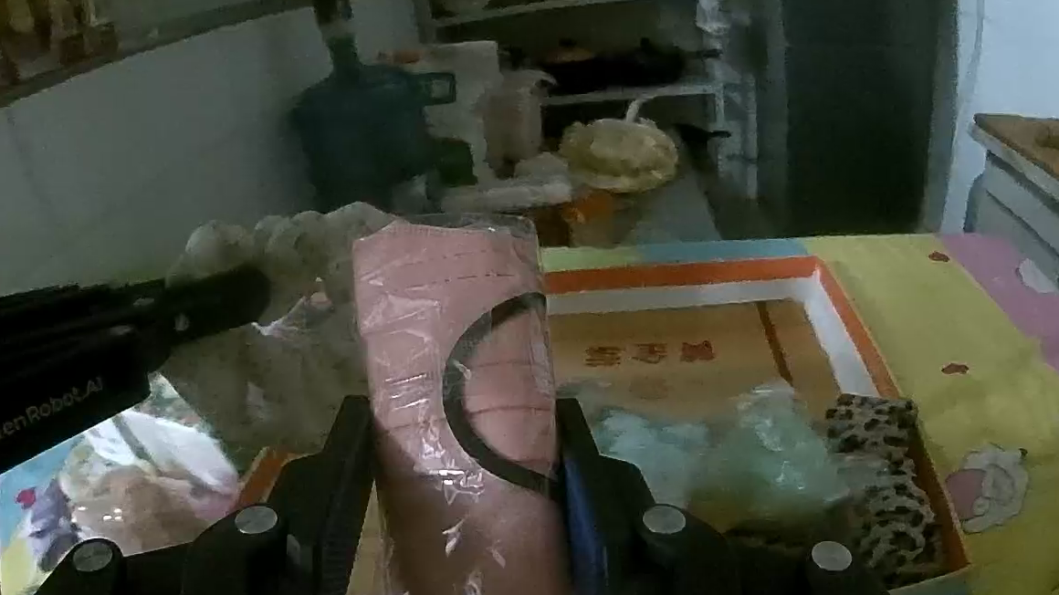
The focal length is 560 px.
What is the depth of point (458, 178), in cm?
133.9
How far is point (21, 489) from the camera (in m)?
0.285
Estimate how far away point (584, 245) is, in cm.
101.4
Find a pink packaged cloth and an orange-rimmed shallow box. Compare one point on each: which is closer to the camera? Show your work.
Pink packaged cloth: at (449, 302), depth ≈ 11.2 cm
Orange-rimmed shallow box: at (677, 339), depth ≈ 31.3 cm
Depths: 11.2 < 31.3
Closer: pink packaged cloth
